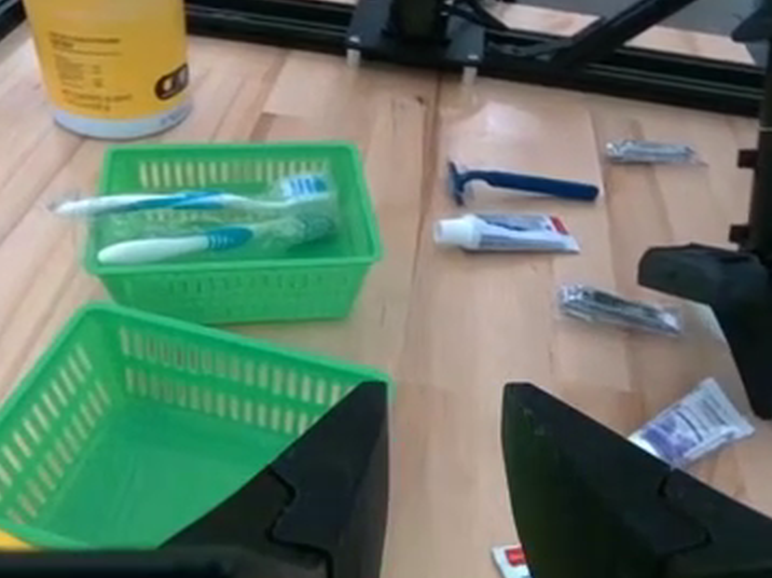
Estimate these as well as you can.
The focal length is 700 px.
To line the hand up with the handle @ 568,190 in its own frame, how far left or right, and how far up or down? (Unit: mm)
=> right by 123, down by 47
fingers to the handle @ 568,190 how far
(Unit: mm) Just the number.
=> 437
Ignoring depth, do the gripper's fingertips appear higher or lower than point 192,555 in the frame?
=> higher
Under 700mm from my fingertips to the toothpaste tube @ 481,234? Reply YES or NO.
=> YES
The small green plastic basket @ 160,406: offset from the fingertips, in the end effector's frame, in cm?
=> left by 12.5, down by 11.7, forward by 21.6
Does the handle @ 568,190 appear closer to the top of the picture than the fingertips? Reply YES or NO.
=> YES
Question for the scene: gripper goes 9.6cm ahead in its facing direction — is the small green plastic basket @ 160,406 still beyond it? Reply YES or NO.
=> YES
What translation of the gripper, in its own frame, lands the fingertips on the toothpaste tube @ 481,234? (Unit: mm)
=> right by 52, down by 62, forward by 349
